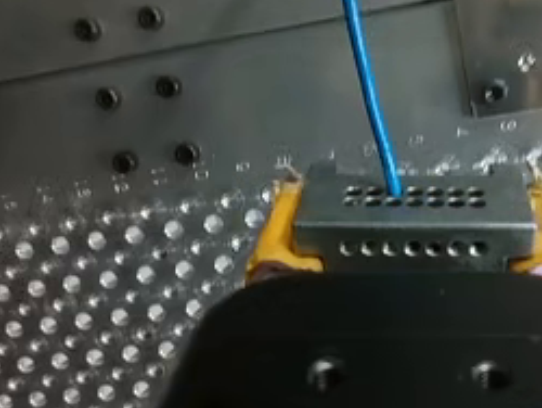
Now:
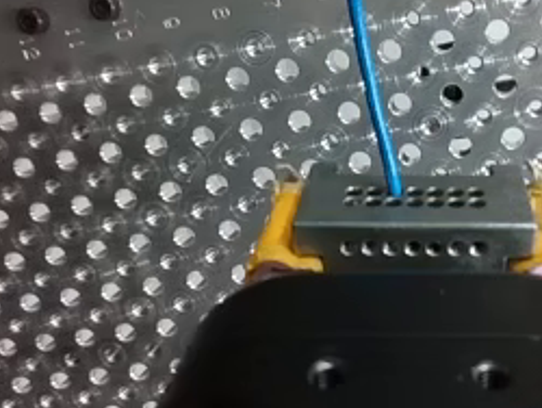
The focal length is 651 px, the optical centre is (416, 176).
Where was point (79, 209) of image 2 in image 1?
[154, 315]
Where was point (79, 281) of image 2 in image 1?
[149, 376]
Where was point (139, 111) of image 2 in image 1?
[211, 236]
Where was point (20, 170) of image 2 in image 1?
[105, 281]
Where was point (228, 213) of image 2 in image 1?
hidden
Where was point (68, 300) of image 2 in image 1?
[138, 392]
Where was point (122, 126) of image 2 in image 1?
[195, 249]
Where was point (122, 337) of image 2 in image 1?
out of view
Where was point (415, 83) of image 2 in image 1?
hidden
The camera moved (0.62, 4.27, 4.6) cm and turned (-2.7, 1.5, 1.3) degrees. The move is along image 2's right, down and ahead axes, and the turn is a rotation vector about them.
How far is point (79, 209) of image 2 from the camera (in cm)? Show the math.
In image 1: (154, 315)
Lens distortion: small
With the camera's turn undone = (154, 315) rotated by (2.7, -1.5, -1.3) degrees = (139, 291)
Disparity in y = 291 - 209 = 82 px
Pixels from centre = 291 - 176 = 115 px
Depth = (focal length * move down - pixels from centre * move ahead) / disparity = (651 * 4.27 - 115 * 4.6) / 82 = (2779.77 - 529) / 82 = 2250.77 / 82 = 27.4 cm
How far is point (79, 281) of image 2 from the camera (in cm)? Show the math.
In image 1: (149, 376)
Lens distortion: small
With the camera's turn undone = (149, 376) rotated by (2.7, -1.5, -1.3) degrees = (137, 351)
Disparity in y = 351 - 281 = 70 px
Pixels from centre = 351 - 176 = 175 px
Depth = (focal length * move down - pixels from centre * move ahead) / disparity = (651 * 4.27 - 175 * 4.6) / 70 = (2779.77 - 805) / 70 = 1974.77 / 70 = 28.2 cm
